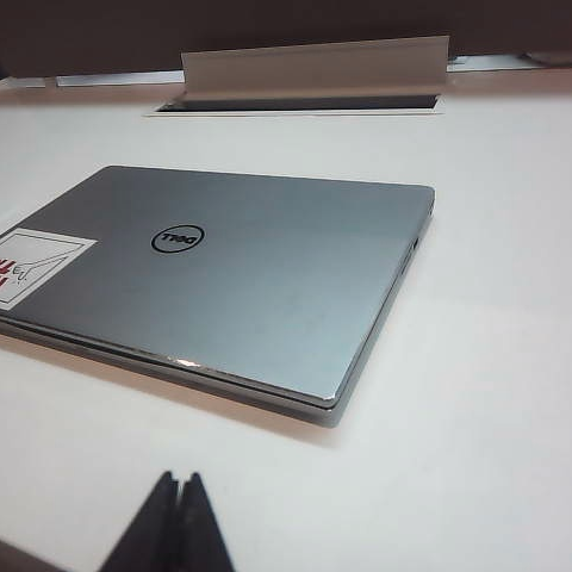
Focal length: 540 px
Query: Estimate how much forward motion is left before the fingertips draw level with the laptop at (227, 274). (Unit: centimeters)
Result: 24.3
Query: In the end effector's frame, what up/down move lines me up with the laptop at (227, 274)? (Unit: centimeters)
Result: 9.8 down
